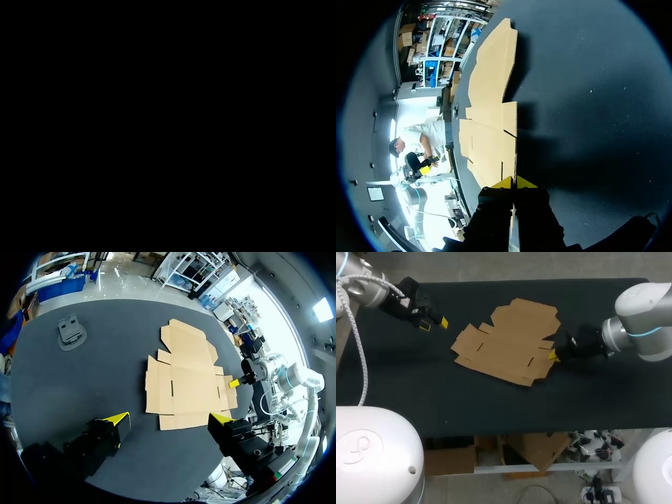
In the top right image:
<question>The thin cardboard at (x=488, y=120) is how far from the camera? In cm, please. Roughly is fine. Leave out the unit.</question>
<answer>19</answer>
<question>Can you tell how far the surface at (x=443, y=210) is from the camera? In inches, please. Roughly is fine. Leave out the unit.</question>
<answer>82</answer>
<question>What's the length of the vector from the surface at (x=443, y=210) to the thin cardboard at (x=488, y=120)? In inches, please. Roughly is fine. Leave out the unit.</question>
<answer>135</answer>
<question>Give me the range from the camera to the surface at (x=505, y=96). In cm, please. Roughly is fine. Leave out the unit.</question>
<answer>16</answer>
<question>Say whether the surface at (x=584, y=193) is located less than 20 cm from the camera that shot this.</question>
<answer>yes</answer>
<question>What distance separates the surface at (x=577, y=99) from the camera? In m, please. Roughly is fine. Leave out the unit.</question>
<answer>0.08</answer>
